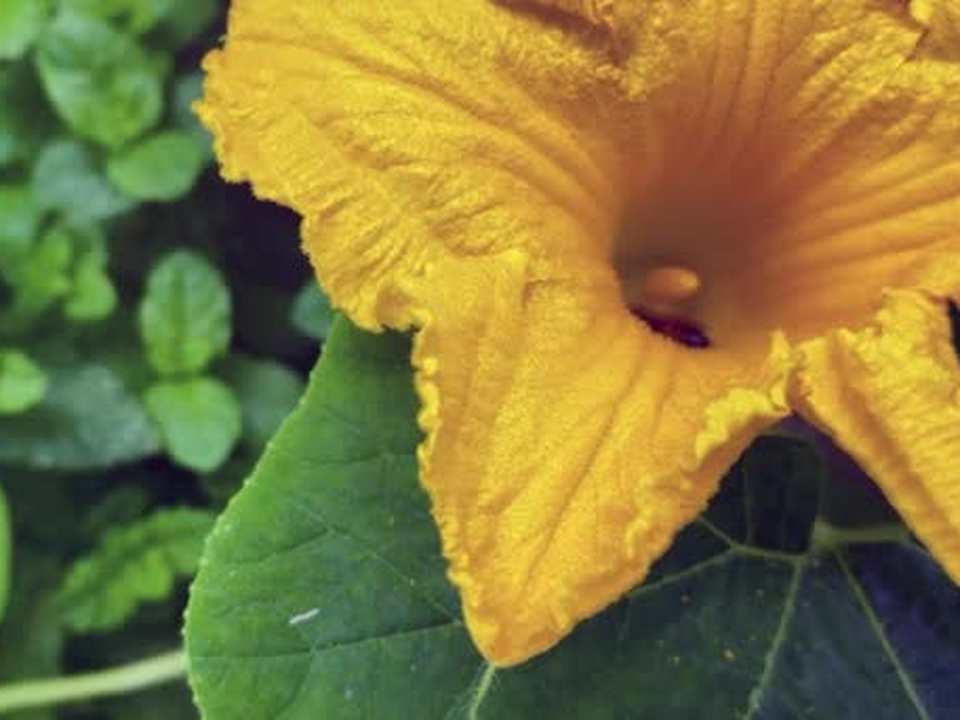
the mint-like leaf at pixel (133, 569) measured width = 18 mm
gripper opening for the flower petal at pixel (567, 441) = 48 mm
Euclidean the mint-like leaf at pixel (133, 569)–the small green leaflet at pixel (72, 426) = 34 mm
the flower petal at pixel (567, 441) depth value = 433 mm
